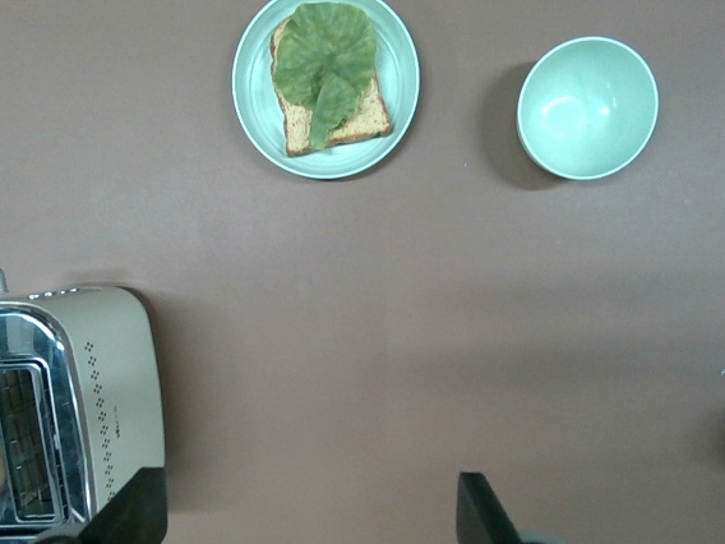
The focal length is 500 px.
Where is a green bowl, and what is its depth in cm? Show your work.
Position in the image: (589, 106)
Opposite edges: (587, 37), (587, 179)
Apparent span = 179 - 37 = 142 px
Real span ≈ 13.5 cm
Depth = focal length * real span / apparent span = 500 * 13.5 / 142 = 47.5 cm
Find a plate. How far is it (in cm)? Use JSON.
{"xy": [397, 83], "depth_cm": 52.9}
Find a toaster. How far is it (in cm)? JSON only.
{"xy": [60, 409], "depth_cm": 42.4}
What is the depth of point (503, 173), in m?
0.546
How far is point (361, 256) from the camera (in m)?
0.567
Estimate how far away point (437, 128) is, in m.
0.543
